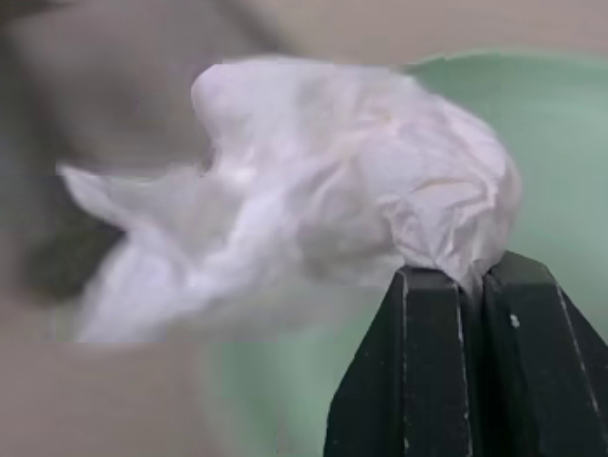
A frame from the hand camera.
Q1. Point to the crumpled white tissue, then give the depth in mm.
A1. (297,211), 106 mm

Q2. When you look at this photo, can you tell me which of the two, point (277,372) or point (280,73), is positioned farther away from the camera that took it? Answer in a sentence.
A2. I'd go with point (277,372).

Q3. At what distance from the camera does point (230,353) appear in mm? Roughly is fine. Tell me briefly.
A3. Approximately 205 mm.

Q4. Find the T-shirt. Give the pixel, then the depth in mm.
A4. I'd need a view that shows the T-shirt, and this one doesn't.

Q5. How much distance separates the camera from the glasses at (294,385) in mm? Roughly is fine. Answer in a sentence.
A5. The camera can't see the glasses from here.

